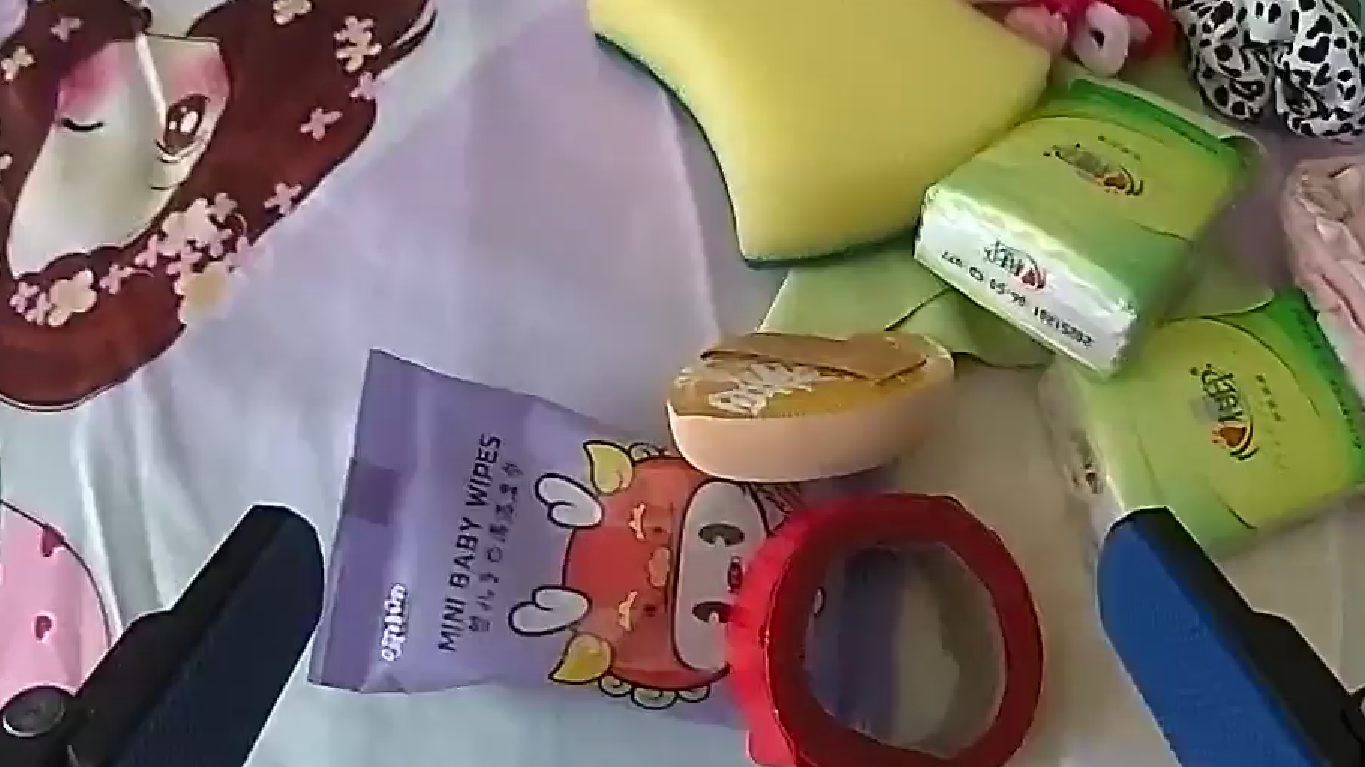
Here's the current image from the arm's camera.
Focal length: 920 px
If the purple wipes pack drifted to the left in the image and the black-and-white scrunchie didn't move, would the two get closer horizontally? Format: JSON
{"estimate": "no"}
Would a leftward swipe starting at the black-and-white scrunchie, as seen by the camera, head toward the yellow sponge? Format: JSON
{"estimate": "yes"}
If the photo is trimmed a little at a time from the bottom, which of the black-and-white scrunchie or the purple wipes pack gets cut off first? Format: JSON
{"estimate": "the purple wipes pack"}
Coming at the purple wipes pack from the side opposite the yellow sponge: is that the right or left in the camera image? Format: JSON
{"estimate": "left"}
